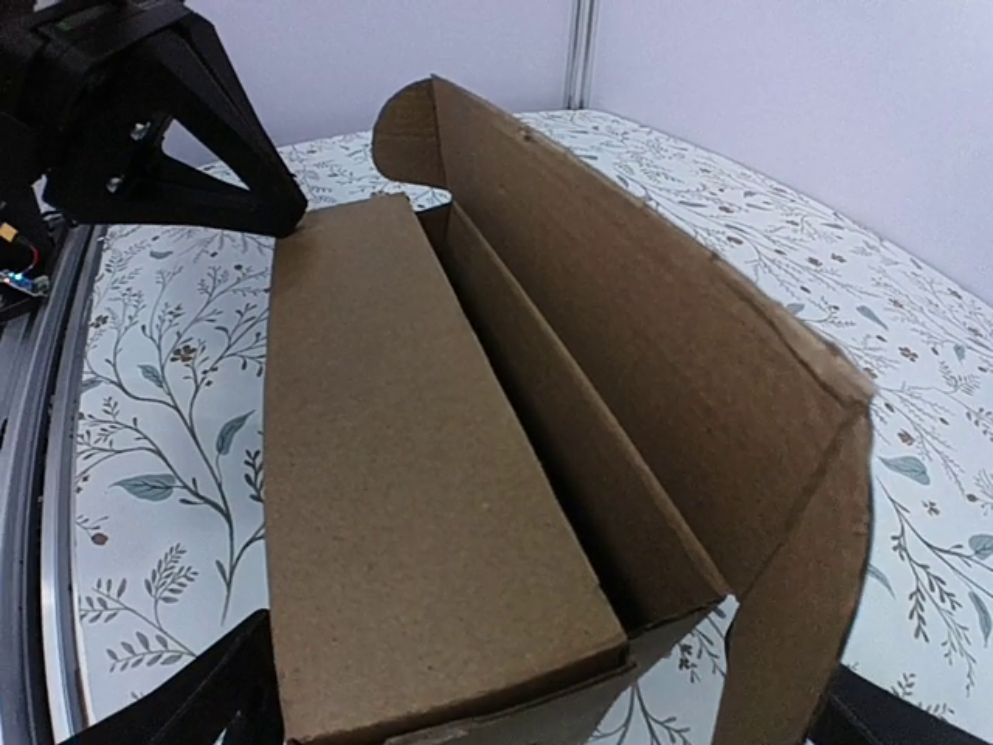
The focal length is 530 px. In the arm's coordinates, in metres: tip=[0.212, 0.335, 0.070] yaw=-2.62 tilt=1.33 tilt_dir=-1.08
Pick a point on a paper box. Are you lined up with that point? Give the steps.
Paper box: pixel (404, 466)
Going straight down, the gripper lands at: (504, 642)
Offset right in the image ≈ -0.020 m
Offset up in the image ≈ 0.021 m
Image right, in the arm's axes = (cos(yaw), sin(yaw)) = (cos(-2.62), sin(-2.62)) = (-0.867, -0.498)
Image up, in the arm's axes = (-sin(yaw), cos(yaw)) = (0.498, -0.867)
Move = offset right × image right + offset up × image up = -0.020 × (-0.867, -0.498) + 0.021 × (0.498, -0.867) = (0.028, -0.008) m
New position = tip + move = (0.212, 0.335) + (0.028, -0.008) = (0.240, 0.327) m
Distance to move = √(0.028² + (-0.008)²) = 0.029 m
Lined up (within 0.02 m)? 0.029 ≥ 0.02, so no
